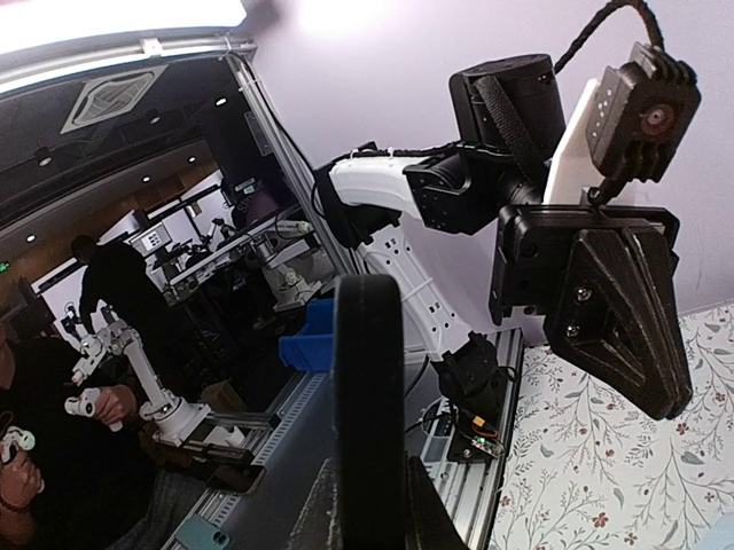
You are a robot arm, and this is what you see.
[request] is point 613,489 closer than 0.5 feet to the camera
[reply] No.
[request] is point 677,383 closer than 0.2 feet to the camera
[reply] No.
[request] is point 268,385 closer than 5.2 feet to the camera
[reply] No.
